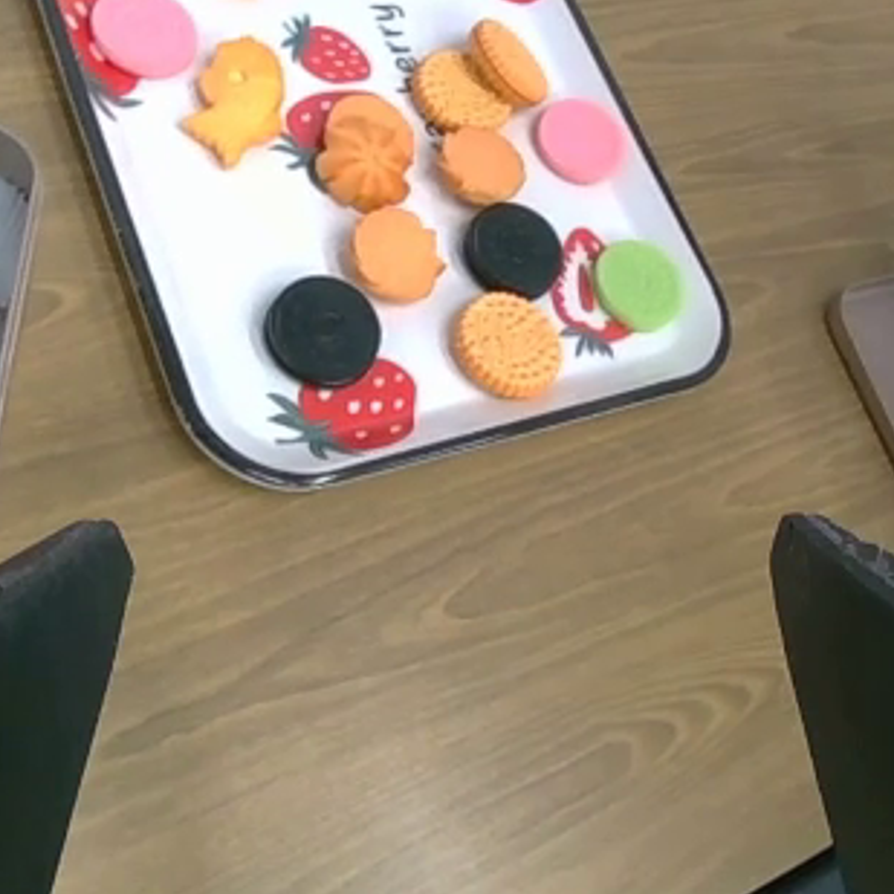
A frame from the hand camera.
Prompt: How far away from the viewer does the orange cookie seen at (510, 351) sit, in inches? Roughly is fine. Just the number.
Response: 19

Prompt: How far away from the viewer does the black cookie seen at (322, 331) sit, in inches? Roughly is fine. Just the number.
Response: 18

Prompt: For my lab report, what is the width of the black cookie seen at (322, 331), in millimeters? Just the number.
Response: 45

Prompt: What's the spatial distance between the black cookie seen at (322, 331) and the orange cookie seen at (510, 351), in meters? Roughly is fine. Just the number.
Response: 0.08

